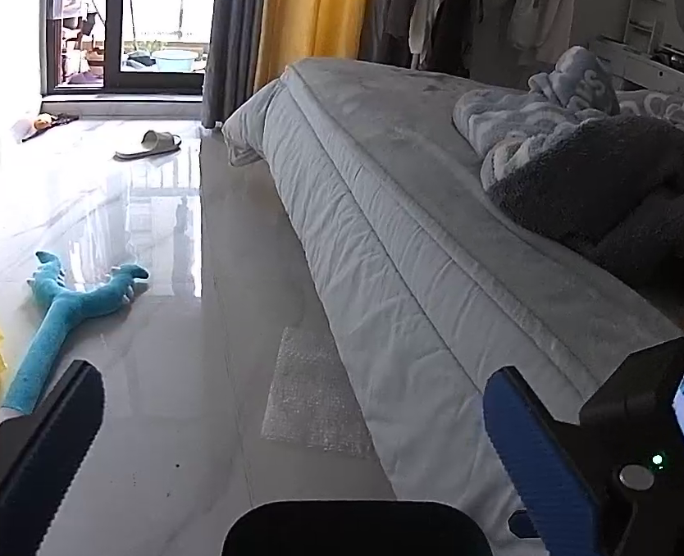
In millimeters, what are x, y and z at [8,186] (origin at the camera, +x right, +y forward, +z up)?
(-1014, 1281, 262)

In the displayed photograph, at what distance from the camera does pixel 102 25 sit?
1876mm

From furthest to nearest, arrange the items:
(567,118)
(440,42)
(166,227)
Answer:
(440,42) → (166,227) → (567,118)

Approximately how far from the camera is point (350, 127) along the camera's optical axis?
0.797 meters

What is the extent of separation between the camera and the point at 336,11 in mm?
1817

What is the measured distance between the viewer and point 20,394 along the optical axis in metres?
0.678

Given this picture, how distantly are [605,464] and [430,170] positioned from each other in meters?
0.587

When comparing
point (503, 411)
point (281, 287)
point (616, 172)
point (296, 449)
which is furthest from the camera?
point (281, 287)

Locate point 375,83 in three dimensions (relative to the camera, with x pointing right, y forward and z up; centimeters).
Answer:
(7.6, 101.7, 41.1)

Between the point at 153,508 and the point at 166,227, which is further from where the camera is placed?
the point at 166,227

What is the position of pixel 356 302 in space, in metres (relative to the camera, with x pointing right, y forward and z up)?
(0.018, 0.642, -0.031)

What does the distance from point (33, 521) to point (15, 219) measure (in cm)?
136.3

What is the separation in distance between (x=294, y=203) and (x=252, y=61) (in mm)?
1109

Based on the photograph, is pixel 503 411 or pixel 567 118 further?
pixel 567 118

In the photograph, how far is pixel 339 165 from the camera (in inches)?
31.20

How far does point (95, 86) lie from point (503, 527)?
91.32 inches

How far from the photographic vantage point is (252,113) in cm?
127.6

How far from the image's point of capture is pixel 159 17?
195.2 cm

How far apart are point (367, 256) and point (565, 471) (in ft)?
1.803

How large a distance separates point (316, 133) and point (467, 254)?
509mm

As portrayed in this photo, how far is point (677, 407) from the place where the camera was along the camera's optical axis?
0.455ft

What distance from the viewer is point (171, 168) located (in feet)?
5.127

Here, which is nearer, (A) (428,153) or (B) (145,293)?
(A) (428,153)
